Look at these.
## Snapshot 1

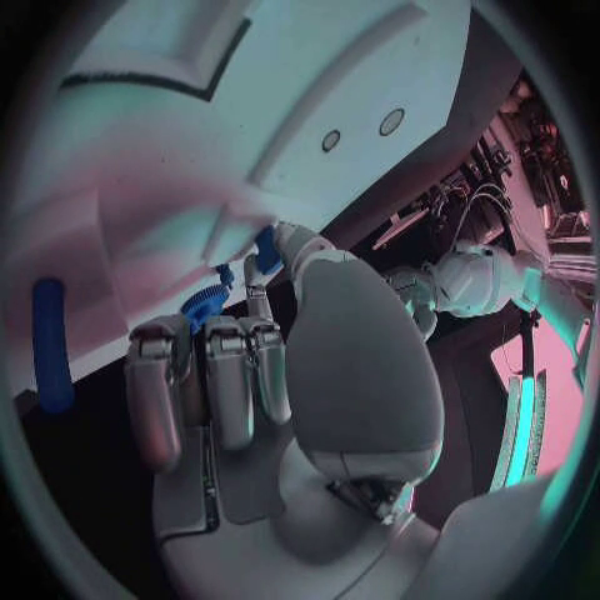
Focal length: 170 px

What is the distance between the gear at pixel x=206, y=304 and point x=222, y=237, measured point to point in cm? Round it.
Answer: 10
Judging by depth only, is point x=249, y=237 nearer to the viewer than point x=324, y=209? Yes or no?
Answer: Yes.
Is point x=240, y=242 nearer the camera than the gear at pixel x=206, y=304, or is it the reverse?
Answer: point x=240, y=242
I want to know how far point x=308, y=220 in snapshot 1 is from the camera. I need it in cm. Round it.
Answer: 17
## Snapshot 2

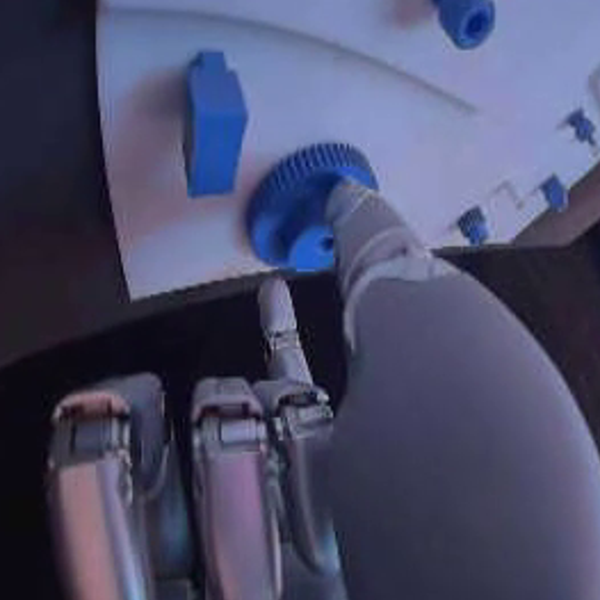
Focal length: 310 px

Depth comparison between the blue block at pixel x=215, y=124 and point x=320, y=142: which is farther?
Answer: point x=320, y=142
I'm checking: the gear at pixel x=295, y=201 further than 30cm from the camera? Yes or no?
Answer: No.
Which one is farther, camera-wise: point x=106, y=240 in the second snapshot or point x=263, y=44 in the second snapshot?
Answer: point x=106, y=240 in the second snapshot
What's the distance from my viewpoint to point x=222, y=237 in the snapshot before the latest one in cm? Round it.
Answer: 10
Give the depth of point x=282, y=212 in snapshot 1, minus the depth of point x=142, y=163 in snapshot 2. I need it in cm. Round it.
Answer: 3
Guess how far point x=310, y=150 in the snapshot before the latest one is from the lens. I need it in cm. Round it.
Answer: 8
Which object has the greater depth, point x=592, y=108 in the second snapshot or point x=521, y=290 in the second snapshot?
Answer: point x=521, y=290 in the second snapshot
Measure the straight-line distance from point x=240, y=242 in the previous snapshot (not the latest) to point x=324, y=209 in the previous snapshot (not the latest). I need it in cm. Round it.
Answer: 9
